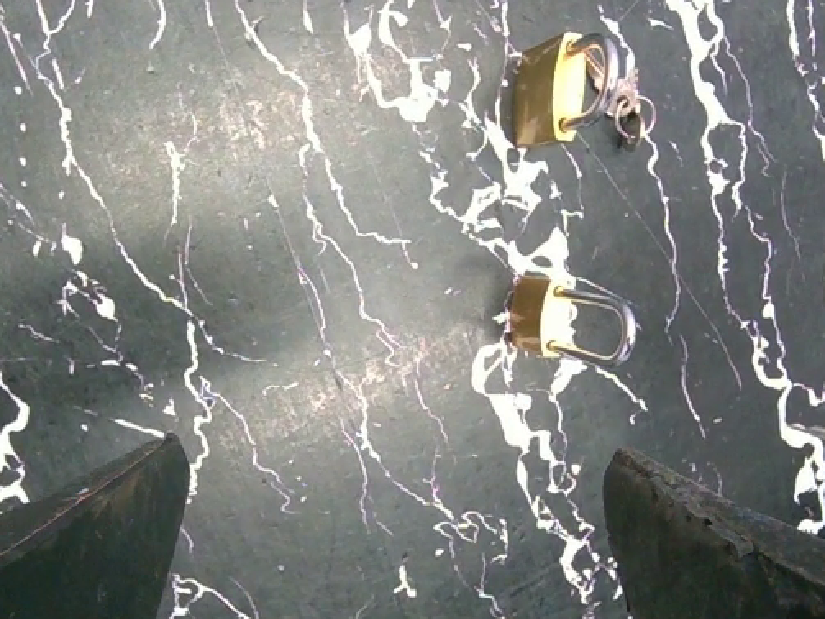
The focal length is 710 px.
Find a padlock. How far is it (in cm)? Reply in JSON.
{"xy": [550, 114], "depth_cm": 25.2}
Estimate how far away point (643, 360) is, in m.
0.320
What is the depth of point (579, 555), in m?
0.330
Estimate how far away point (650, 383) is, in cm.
32.4
